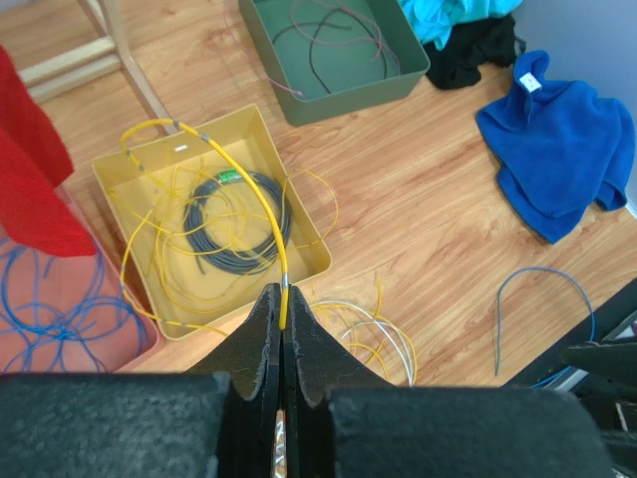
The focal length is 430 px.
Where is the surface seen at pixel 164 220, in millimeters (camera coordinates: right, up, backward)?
(-175, 21, -474)

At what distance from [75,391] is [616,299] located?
0.68 meters

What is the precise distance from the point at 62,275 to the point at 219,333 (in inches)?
7.02

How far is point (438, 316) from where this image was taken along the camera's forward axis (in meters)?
0.51

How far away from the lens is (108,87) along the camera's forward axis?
504 millimetres

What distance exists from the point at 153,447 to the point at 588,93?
0.68m

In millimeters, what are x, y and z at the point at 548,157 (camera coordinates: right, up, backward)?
(284, 102, -558)

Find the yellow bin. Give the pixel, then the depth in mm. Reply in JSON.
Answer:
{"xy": [188, 151], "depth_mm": 481}

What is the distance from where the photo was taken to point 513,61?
62.7 centimetres

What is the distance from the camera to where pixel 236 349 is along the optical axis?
8.7cm

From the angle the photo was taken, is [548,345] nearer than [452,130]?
Yes

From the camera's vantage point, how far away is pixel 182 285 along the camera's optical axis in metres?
0.46

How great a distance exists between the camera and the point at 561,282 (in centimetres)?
56.2

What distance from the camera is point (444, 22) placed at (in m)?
0.60

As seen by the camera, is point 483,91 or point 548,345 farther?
point 483,91

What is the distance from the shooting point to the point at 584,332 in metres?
0.55

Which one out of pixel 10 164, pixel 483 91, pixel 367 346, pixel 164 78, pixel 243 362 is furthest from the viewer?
pixel 483 91

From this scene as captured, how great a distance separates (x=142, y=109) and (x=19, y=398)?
0.54 metres
